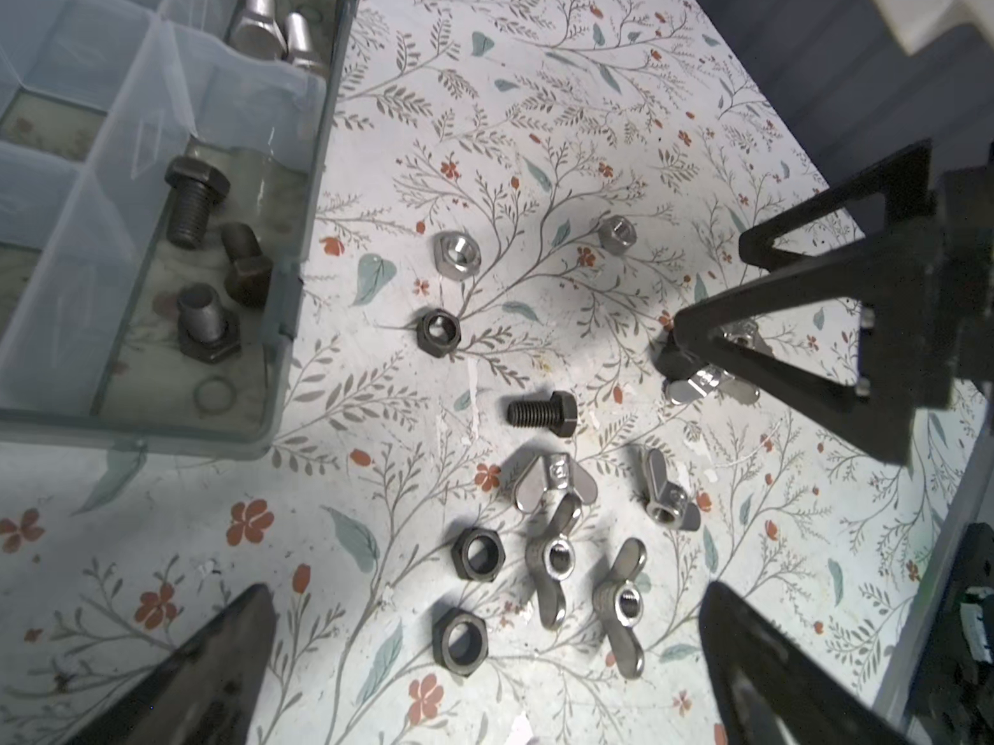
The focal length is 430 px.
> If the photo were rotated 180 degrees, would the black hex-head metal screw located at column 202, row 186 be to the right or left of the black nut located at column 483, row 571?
Right
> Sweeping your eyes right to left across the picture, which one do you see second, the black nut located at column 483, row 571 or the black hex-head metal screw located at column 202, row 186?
The black hex-head metal screw
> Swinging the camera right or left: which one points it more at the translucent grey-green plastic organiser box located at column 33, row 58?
Left
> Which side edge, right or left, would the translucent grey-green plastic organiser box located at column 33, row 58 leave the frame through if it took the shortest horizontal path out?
Left
